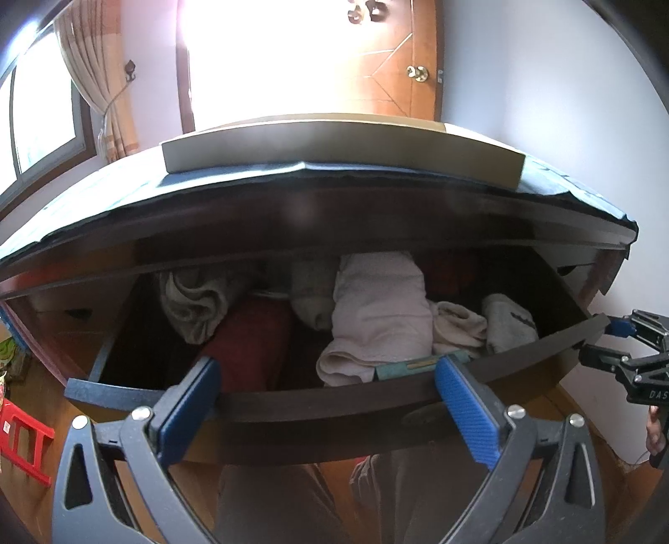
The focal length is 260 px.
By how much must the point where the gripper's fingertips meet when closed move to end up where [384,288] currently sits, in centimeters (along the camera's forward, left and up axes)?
(5.5, -4.1, 3.3)

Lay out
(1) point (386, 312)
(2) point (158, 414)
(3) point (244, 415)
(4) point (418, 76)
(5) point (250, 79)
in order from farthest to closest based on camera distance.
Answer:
(5) point (250, 79), (4) point (418, 76), (1) point (386, 312), (3) point (244, 415), (2) point (158, 414)

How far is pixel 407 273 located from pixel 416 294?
1.9 centimetres

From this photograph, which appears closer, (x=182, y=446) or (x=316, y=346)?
(x=182, y=446)

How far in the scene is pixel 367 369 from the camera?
5.97 inches

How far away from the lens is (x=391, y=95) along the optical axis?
84.3 cm

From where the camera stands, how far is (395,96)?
0.831m

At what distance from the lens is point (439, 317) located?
0.585 feet

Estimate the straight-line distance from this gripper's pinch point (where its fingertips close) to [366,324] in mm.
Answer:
48

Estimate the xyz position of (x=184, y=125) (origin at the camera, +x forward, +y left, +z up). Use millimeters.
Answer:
(1028, 793, 878)

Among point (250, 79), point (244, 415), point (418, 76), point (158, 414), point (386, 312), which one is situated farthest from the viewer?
point (250, 79)

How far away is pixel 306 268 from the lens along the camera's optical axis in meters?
0.226

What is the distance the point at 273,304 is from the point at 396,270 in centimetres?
11.1

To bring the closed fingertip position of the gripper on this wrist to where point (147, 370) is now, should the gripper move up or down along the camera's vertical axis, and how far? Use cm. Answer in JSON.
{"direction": "down", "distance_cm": 3.6}

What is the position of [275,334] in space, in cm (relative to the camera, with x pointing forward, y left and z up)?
(20.5, 4.4, -4.0)

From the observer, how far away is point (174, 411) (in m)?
0.068

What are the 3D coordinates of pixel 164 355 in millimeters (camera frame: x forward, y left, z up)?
(190, 149, -63)

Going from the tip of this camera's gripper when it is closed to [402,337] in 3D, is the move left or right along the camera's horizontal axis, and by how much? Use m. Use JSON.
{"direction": "right", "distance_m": 0.048}

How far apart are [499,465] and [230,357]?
6.88 inches

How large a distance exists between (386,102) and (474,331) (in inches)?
43.37

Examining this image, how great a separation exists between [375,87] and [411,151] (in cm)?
113.0

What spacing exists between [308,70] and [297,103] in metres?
0.214

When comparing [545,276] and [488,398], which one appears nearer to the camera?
[488,398]

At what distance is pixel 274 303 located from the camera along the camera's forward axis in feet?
0.746

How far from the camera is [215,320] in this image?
0.632ft

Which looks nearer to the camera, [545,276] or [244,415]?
[244,415]

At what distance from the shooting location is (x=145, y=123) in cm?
89.0
